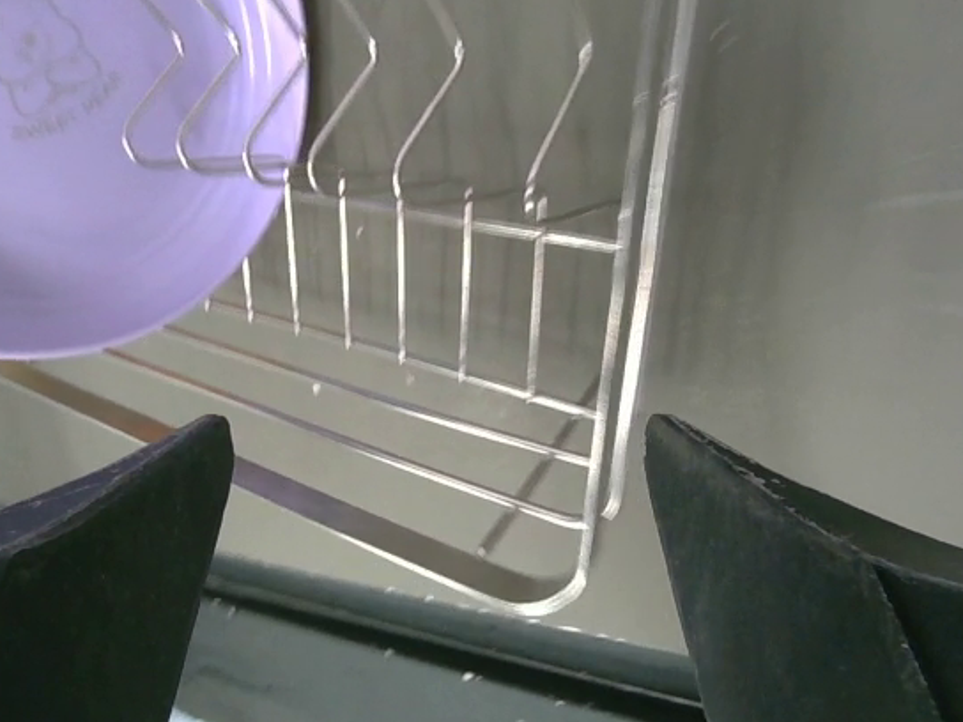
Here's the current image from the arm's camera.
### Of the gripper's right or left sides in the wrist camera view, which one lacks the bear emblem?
right

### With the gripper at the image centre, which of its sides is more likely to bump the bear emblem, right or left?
left

